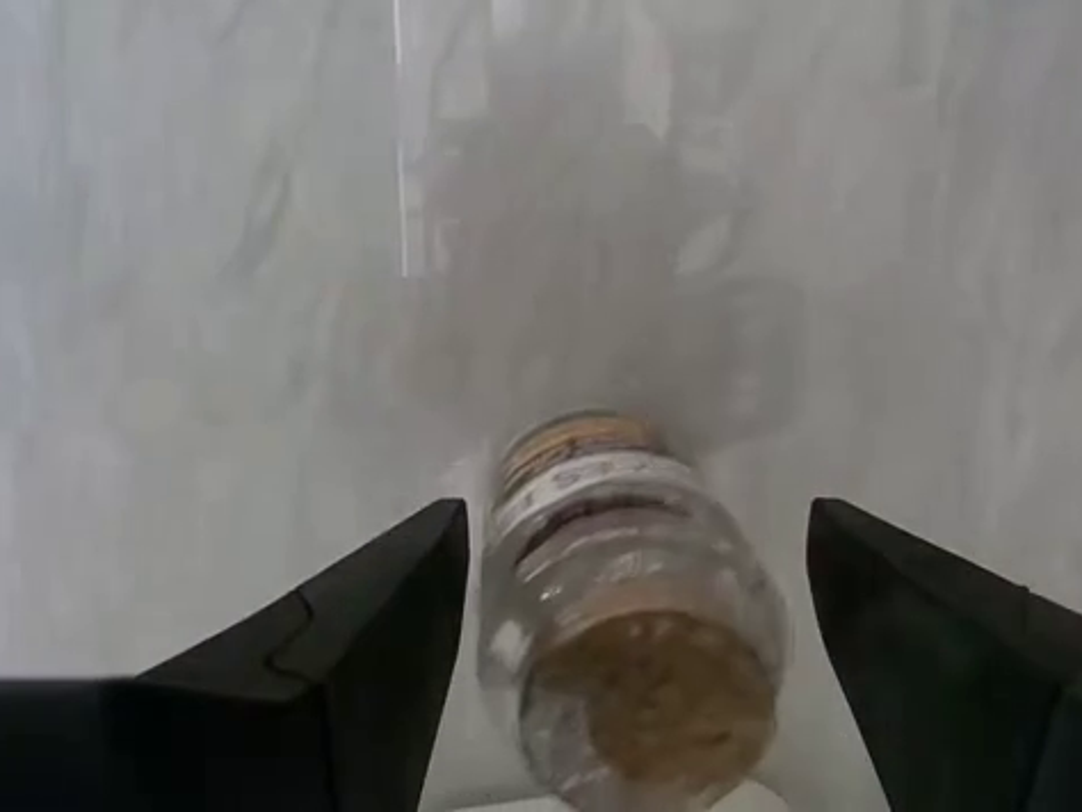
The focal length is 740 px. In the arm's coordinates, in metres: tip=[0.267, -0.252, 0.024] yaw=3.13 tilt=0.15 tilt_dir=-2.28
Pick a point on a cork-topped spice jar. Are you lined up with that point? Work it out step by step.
Cork-topped spice jar: at (628, 619)
Going straight down, the gripper lands at: (646, 537)
Offset right in the image ≈ -0.008 m
Offset up in the image ≈ 0.003 m
Image right, in the arm's axes = (cos(yaw), sin(yaw)) = (cos(3.13), sin(3.13)) = (-1.000, 0.012)
Image up, in the arm's axes = (-sin(yaw), cos(yaw)) = (-0.012, -1.000)
Move = offset right × image right + offset up × image up = -0.008 × (-1.000, 0.012) + 0.003 × (-0.012, -1.000) = (0.008, -0.003) m
Target = tip + move = (0.267, -0.252) + (0.008, -0.003) = (0.275, -0.255) m
Distance to move = √(0.008² + (-0.003)²) = 0.009 m
Lined up (within 0.02 m)? 0.009 < 0.02, so yes
